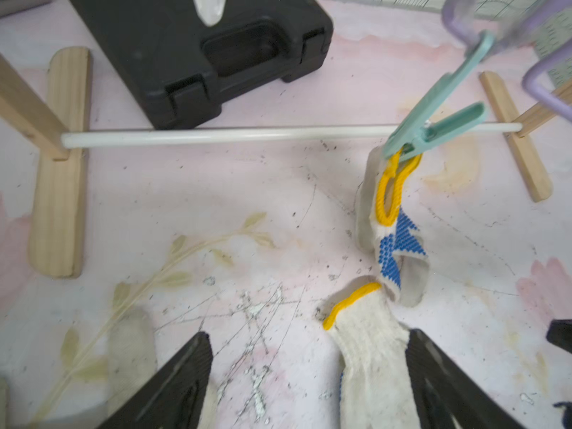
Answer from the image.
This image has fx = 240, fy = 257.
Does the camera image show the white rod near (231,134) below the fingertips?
no
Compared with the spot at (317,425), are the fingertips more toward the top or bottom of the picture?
top
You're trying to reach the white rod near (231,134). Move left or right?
left
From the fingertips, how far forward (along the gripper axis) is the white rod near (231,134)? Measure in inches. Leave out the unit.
7.7
